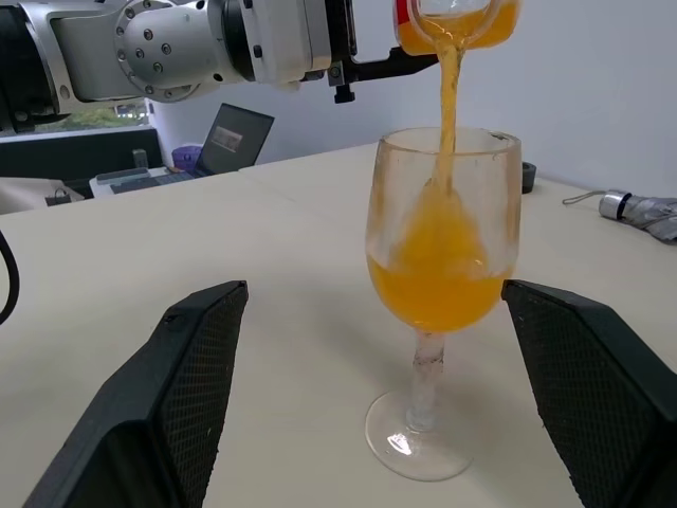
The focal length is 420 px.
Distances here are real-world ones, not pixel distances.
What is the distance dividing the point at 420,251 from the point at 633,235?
453mm

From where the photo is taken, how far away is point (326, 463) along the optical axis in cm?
23.0

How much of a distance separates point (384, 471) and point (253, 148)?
0.946 meters

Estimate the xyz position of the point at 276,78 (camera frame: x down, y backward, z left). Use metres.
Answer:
(-0.090, -0.210, 0.029)

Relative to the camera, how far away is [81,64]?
0.246 m

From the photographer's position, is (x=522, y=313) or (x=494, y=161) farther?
(x=494, y=161)

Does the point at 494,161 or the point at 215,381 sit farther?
the point at 494,161

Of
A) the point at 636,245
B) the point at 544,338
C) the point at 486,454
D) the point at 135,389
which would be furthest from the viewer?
the point at 636,245

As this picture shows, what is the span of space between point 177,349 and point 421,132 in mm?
154

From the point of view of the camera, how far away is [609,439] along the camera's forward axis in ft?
0.214

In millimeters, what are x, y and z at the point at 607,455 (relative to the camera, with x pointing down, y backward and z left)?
(32, -66, -43)

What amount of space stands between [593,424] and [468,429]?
0.199 meters

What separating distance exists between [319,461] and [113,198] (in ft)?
1.817

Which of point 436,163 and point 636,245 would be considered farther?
point 636,245

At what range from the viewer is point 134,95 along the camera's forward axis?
261mm

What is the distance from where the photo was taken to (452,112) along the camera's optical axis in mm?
179

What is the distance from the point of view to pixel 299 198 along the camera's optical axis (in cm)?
62.1

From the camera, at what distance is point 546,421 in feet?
0.277

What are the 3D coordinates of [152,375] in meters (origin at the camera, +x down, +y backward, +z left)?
(0.018, -0.063, 0.028)

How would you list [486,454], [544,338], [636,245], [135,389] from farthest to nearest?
[636,245]
[486,454]
[544,338]
[135,389]

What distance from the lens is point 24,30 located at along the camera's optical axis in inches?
9.03

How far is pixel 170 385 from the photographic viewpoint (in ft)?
0.203

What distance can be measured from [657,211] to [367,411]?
45.3 centimetres
